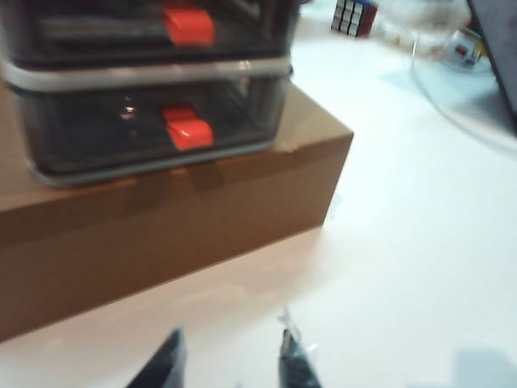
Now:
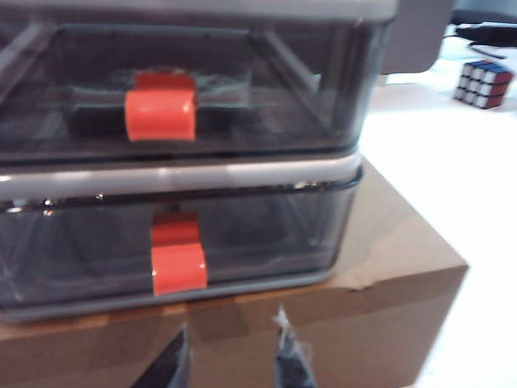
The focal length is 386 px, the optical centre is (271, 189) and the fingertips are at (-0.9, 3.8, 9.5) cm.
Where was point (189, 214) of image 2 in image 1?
[184, 102]
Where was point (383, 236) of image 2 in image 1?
[300, 120]
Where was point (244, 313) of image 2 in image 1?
[222, 171]
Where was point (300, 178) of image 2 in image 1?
[258, 71]
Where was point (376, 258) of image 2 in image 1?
[298, 134]
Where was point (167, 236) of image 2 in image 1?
[176, 116]
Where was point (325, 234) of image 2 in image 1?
[269, 114]
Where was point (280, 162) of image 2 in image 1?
[246, 60]
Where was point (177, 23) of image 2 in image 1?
out of view
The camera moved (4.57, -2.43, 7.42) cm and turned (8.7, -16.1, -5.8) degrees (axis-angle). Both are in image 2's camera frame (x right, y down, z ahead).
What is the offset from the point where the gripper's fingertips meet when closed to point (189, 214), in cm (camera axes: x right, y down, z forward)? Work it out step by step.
Same point in image 1: (184, 102)
Lens distortion: small
With the camera's turn undone = (184, 102) rotated by (-8.7, 16.1, 5.8) degrees = (301, 161)
Shift in x = 301 - 189 = 112 px
Pixels from centre = 301 - 271 = 30 px
Depth = (focal length * move right - pixels from centre * move ahead) / shift = (386 * 4.57 - 30 * 7.42) / 112 = (1764.02 - 222.6) / 112 = 1541.42 / 112 = 13.8 cm
Right of the camera = (x - centre x) * depth / focal length = (189 - 271) * 13.8 / 386 = -2.9 cm
Down from the camera = (y - centre y) * depth / focal length = (214 - 189) * 13.8 / 386 = 0.9 cm
From the fingertips = (right, down, depth) - fingertips = (-2.9, 0.9, 13.8) - (-0.9, 3.8, 9.5) = (-2.0, -2.9, 4.3) cm
Between the fingers? no
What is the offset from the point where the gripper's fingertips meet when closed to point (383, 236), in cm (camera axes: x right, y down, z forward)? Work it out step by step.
Same point in image 1: (300, 120)
Lens distortion: small
With the camera's turn undone = (300, 120) rotated by (-8.7, 16.1, 5.8) degrees = (418, 186)
Shift in y = 186 - 236 = -50 px
Pixels from centre = 186 - 189 = -3 px
Depth = (focal length * move down - pixels from centre * move ahead) / shift = (386 * (-2.43) - (-3) * 7.42) / (-50) = (-937.98 - (-22.26)) / (-50) = -915.72 / (-50) = 18.3 cm
Right of the camera = (x - centre x) * depth / focal length = (383 - 271) * 18.3 / 386 = 5.3 cm
Down from the camera = (y - centre y) * depth / focal length = (236 - 189) * 18.3 / 386 = 2.2 cm
From the fingertips = (right, down, depth) - fingertips = (5.3, 2.2, 18.3) - (-0.9, 3.8, 9.5) = (6.2, -1.6, 8.8) cm
Between the fingers? no
